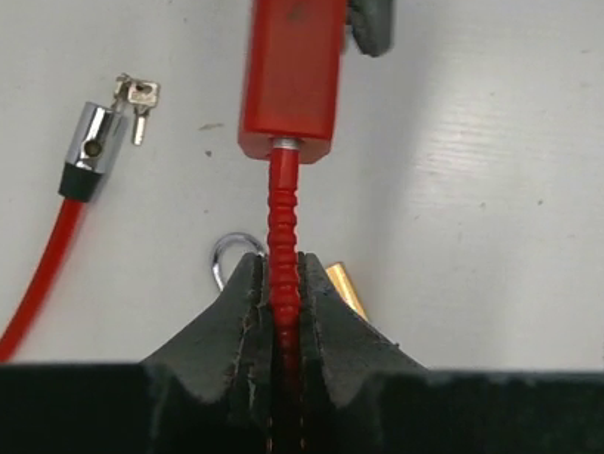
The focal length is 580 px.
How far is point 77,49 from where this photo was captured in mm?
373

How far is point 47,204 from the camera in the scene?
1.237 ft

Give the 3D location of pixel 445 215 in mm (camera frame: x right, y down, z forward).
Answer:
(79, -7, 321)

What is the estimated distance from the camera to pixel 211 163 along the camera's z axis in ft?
1.153

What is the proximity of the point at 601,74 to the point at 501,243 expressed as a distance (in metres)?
0.103

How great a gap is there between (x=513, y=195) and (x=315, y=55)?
23.7cm

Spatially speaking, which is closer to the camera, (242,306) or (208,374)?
(208,374)

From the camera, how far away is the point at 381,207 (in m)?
0.328

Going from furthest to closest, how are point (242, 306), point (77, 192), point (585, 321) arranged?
point (77, 192), point (585, 321), point (242, 306)

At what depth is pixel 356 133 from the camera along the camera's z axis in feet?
1.089

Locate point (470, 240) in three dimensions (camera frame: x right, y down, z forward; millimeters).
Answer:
(91, 7, 318)

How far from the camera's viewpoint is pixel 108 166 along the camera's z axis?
1.201ft

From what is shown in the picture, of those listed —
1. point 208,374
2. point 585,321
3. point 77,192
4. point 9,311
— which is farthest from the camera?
point 9,311

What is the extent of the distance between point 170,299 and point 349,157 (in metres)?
0.139

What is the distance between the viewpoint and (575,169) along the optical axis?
0.307 m

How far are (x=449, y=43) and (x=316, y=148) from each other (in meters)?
0.242

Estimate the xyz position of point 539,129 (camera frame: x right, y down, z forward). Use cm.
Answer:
(12.7, -5.2, 31.0)

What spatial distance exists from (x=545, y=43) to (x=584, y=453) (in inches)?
12.61

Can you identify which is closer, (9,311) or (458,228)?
(458,228)

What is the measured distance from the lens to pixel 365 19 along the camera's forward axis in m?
0.134

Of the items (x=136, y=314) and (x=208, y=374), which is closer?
(x=208, y=374)

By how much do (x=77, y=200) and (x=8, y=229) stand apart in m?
0.069

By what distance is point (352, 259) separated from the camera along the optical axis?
332 mm
